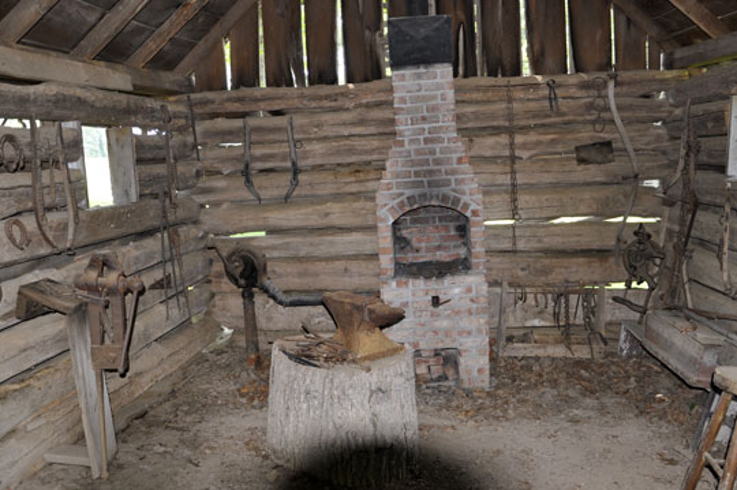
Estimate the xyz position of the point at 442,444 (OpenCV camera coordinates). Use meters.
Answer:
(0.62, 1.65, 5.08)

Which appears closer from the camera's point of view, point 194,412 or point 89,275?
point 89,275

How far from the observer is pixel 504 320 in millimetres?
6949

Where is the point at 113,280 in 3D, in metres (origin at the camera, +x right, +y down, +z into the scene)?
(-1.85, 0.26, 4.48)

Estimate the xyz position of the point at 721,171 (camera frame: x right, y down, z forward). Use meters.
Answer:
(3.43, -0.72, 5.89)

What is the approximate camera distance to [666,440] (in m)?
5.03

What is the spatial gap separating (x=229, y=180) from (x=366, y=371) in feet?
12.3

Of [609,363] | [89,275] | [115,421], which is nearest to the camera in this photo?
[89,275]

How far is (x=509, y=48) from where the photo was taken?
279 inches

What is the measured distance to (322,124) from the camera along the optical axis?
7.11 meters

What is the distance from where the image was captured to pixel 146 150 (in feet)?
21.2

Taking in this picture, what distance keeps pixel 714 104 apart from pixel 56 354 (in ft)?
21.1

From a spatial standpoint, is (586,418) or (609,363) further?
(609,363)

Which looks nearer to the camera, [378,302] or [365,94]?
[378,302]

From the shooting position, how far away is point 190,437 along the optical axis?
5.29m

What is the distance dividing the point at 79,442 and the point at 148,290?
1.66 m

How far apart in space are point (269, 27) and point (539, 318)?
463cm

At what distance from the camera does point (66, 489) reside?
14.4 feet

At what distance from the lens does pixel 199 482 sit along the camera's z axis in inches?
180

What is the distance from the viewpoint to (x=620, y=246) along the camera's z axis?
22.9ft

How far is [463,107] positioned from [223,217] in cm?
313

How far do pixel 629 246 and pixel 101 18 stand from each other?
18.7ft

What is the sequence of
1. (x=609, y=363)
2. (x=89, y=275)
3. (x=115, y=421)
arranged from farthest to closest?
(x=609, y=363), (x=115, y=421), (x=89, y=275)
